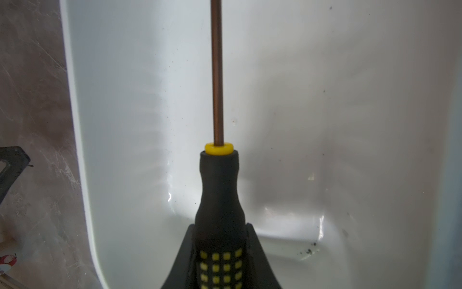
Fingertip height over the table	43 mm.
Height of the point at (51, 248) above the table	0 mm.
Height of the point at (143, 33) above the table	20 mm.
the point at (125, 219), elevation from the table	46 mm.
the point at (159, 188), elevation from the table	16 mm.
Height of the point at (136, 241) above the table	41 mm.
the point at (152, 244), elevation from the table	32 mm.
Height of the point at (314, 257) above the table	0 mm.
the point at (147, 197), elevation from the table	28 mm.
